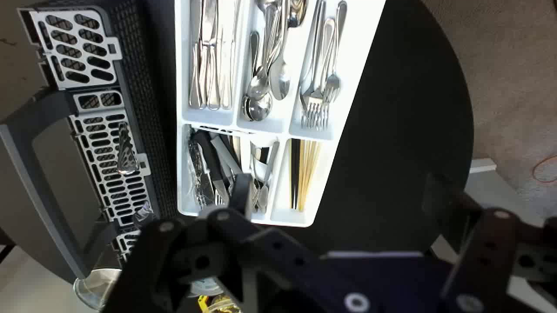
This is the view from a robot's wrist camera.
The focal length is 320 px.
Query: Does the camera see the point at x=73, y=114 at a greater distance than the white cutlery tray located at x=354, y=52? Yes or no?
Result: no
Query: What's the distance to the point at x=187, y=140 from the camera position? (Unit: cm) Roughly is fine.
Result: It's about 57 cm away.
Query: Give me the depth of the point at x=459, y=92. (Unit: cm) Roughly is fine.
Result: It's about 58 cm away.
